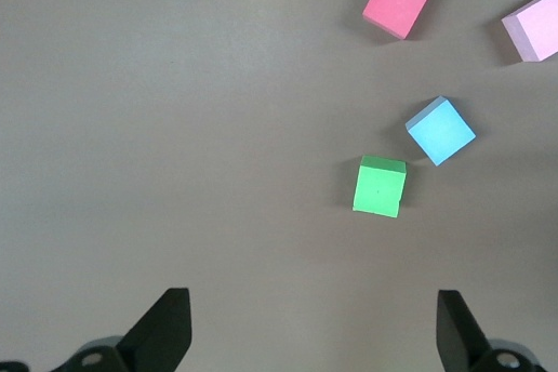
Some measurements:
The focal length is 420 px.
If the robot must leave behind whichever item appears nearer the top of the photo, which of the green cube at pixel (381,175) or the pink foam cube at pixel (397,0) does it take?
the green cube
Is it true that the light blue block at pixel (438,129) is anywhere but the left half of the image?
yes
Gust hitting the pink foam cube at pixel (397,0) on its centre-facing side: would it move left or right in the photo?
right
Would at least one of these be false in the camera view: 'the light blue block at pixel (438,129) is right of the gripper', 'the gripper is left of the light blue block at pixel (438,129)'?
no
